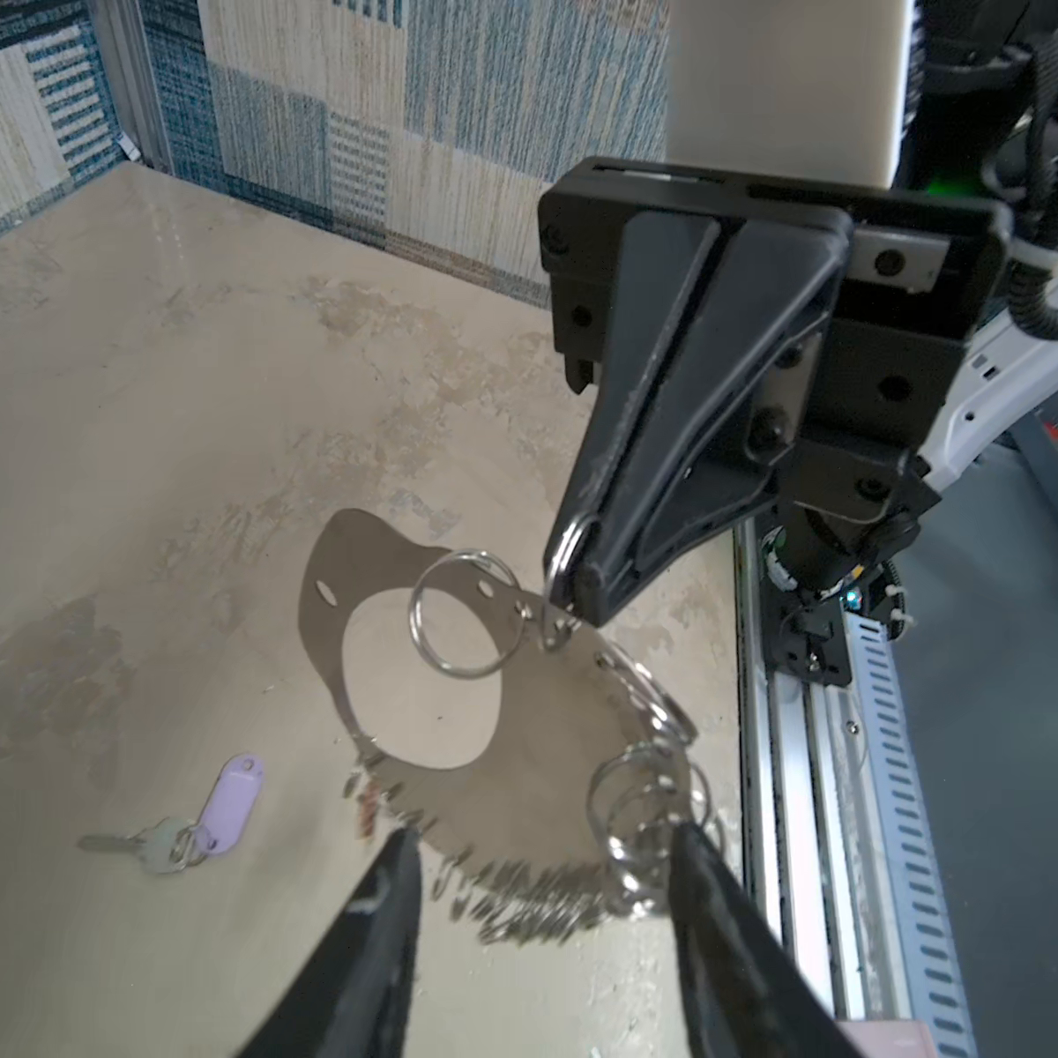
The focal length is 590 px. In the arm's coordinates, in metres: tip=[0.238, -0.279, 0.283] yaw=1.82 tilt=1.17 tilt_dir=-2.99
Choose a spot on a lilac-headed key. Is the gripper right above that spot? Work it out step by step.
Lilac-headed key: pixel (218, 816)
Going straight down, the gripper lands at: (435, 976)
Error right in the image ≈ -0.122 m
Error up in the image ≈ 0.063 m
Image right, in the arm's axes = (cos(yaw), sin(yaw)) = (cos(1.82), sin(1.82)) = (-0.247, 0.969)
Image up, in the arm's axes = (-sin(yaw), cos(yaw)) = (-0.969, -0.247)
Move = error right · image right + error up · image up = -0.122 · (-0.247, 0.969) + 0.063 · (-0.969, -0.247) = (-0.031, -0.134) m
New position = tip + move = (0.238, -0.279) + (-0.031, -0.134) = (0.207, -0.413) m
Length of the move = √((-0.031)² + (-0.134)²) = 0.138 m
Lined up (within 0.02 m)? 0.138 ≥ 0.02, so no
